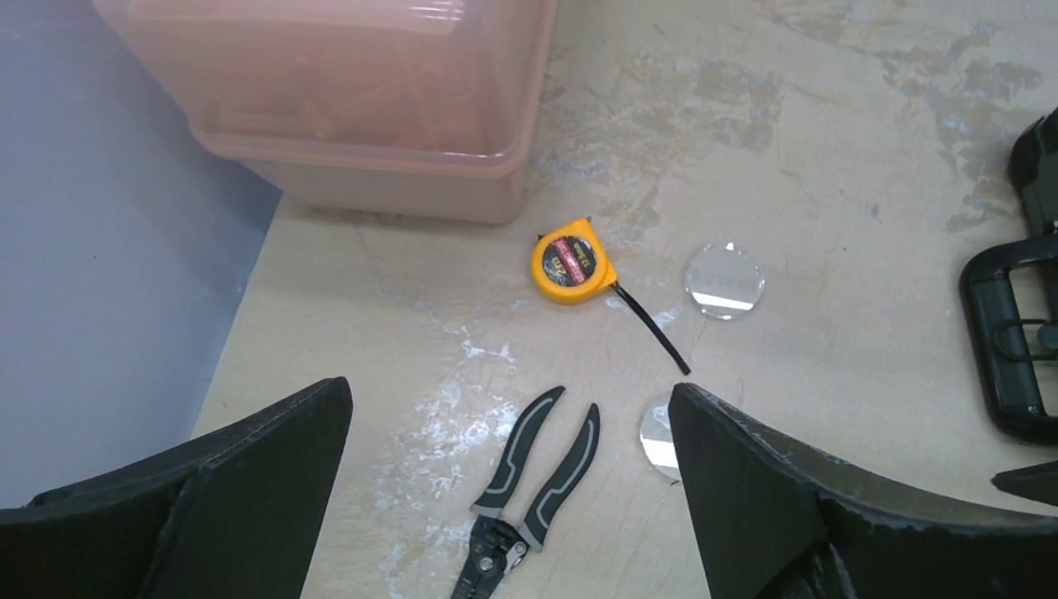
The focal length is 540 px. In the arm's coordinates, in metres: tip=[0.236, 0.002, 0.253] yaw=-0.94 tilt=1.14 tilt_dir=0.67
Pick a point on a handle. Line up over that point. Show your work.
Handle: pixel (560, 486)
Where the gripper would land: (547, 439)
Error right in the image ≈ 0.010 m
Error up in the image ≈ -0.031 m
Image right, in the arm's axes = (cos(yaw), sin(yaw)) = (cos(-0.94), sin(-0.94)) = (0.590, -0.808)
Image up, in the arm's axes = (-sin(yaw), cos(yaw)) = (0.808, 0.590)
Move = error right × image right + error up × image up = 0.010 × (0.590, -0.808) + (-0.031) × (0.808, 0.590) = (-0.019, -0.026) m
Goal = tip + move = (0.236, 0.002) + (-0.019, -0.026) = (0.217, -0.024) m
Distance to move = √((-0.019)² + (-0.026)²) = 0.032 m
Lined up before the move (within 0.02 m)? 0.032 ≥ 0.02, so no
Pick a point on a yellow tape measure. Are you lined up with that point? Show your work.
Yellow tape measure: pixel (570, 267)
Where the gripper would land: (547, 439)
Error right in the image ≈ 0.018 m
Error up in the image ≈ 0.123 m
Image right, in the arm's axes = (cos(yaw), sin(yaw)) = (cos(-0.94), sin(-0.94)) = (0.590, -0.808)
Image up, in the arm's axes = (-sin(yaw), cos(yaw)) = (0.808, 0.590)
Move = error right × image right + error up × image up = 0.018 × (0.590, -0.808) + 0.123 × (0.808, 0.590) = (0.110, 0.058) m
Goal = tip + move = (0.236, 0.002) + (0.110, 0.058) = (0.346, 0.060) m
Distance to move = √(0.110² + 0.058²) = 0.124 m
Lined up (within 0.02 m)? 0.124 ≥ 0.02, so no
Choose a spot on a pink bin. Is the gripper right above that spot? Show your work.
Pink bin: pixel (364, 96)
Where the gripper would land: (547, 439)
Error right in the image ≈ -0.090 m
Error up in the image ≈ 0.166 m
Image right, in the arm's axes = (cos(yaw), sin(yaw)) = (cos(-0.94), sin(-0.94)) = (0.590, -0.808)
Image up, in the arm's axes = (-sin(yaw), cos(yaw)) = (0.808, 0.590)
Move = error right × image right + error up × image up = -0.090 × (0.590, -0.808) + 0.166 × (0.808, 0.590) = (0.081, 0.171) m
Goal = tip + move = (0.236, 0.002) + (0.081, 0.171) = (0.317, 0.173) m
Distance to move = √(0.081² + 0.171²) = 0.189 m
Lined up (within 0.02 m)? 0.189 ≥ 0.02, so no
